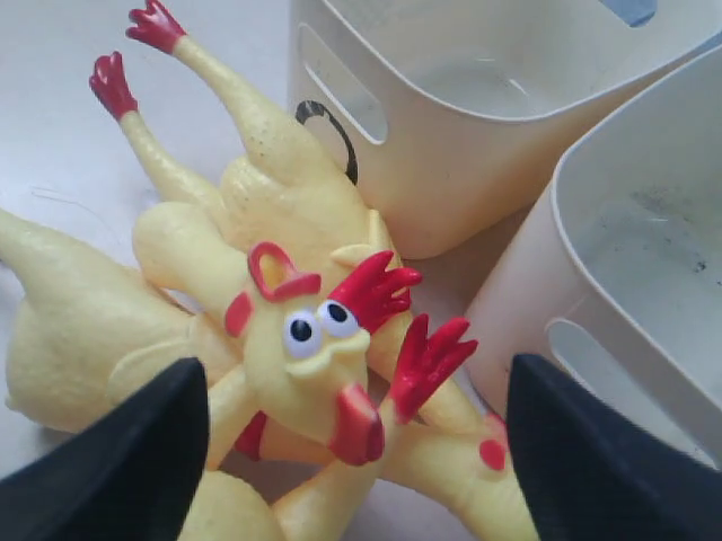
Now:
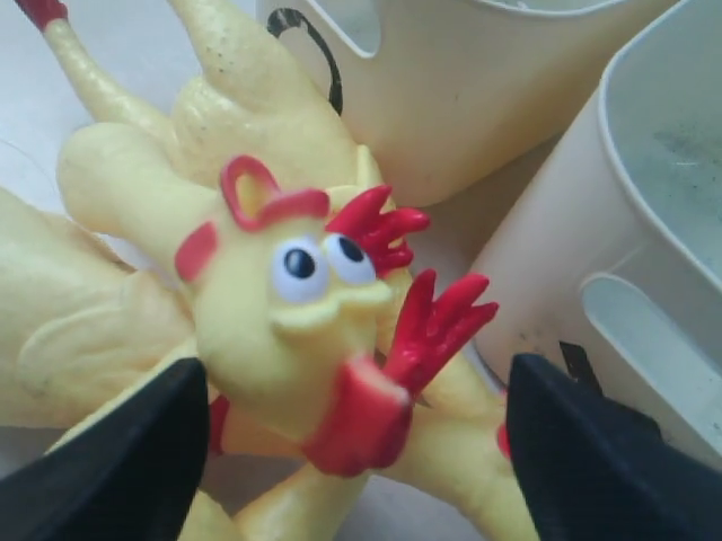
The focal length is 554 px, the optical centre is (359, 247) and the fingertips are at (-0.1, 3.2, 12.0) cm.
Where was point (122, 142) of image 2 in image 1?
[181, 220]
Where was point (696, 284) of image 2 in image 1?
[623, 327]
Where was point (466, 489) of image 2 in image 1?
[454, 491]
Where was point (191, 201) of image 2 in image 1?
[235, 266]
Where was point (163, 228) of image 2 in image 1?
[214, 288]
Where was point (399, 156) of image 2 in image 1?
[404, 216]
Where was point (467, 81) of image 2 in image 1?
[456, 165]
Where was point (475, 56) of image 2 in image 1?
[461, 148]
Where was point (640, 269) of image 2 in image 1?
[585, 316]
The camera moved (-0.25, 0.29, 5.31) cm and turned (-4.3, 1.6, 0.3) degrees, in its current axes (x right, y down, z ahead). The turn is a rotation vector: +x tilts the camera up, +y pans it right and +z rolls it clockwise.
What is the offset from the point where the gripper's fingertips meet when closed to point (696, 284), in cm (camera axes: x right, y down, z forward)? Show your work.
Same point in image 1: (623, 327)
Lens distortion: small
With the camera's turn undone = (623, 327) rotated by (4.3, -1.6, -0.3) degrees = (603, 283)
Parallax in x = 603 - 696 = -93 px
Pixels from centre = 603 - 359 = 244 px
Depth = (focal length × move right - pixels from centre × move ahead) / parallax = (554 × (-0.25) - 244 × 5.31) / (-93) = (-138.5 - 1295.64) / (-93) = -1434.14 / (-93) = 15.4 cm
Right of the camera = (x - centre x) × depth / focal length = (696 - 359) × 15.4 / 554 = 9.4 cm
Down from the camera = (y - centre y) × depth / focal length = (284 - 247) × 15.4 / 554 = 1.0 cm
From the fingertips = (right, down, depth) - fingertips = (9.4, 1.0, 15.4) - (-0.1, 3.2, 12.0) = (9.5, -2.2, 3.4) cm
Is that point where the fingertips would close? no
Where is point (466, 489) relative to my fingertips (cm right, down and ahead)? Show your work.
Same point in image 1: (454, 491)
Lens distortion: small
With the camera's turn undone = (454, 491) rotated by (4.3, -1.6, -0.3) degrees = (437, 441)
Parallax in y = 441 - 489 = -48 px
Pixels from centre = 441 - 247 = 194 px
Depth = (focal length × move down - pixels from centre × move ahead) / parallax = (554 × 0.29 - 194 × 5.31) / (-48) = (160.66 - 1030.14) / (-48) = -869.48 / (-48) = 18.1 cm
Right of the camera = (x - centre x) × depth / focal length = (466 - 359) × 18.1 / 554 = 3.5 cm
Down from the camera = (y - centre y) × depth / focal length = (489 - 247) × 18.1 / 554 = 7.9 cm
From the fingertips = (right, down, depth) - fingertips = (3.5, 7.9, 18.1) - (-0.1, 3.2, 12.0) = (3.6, 4.7, 6.1) cm
Is that point where the fingertips would close? no
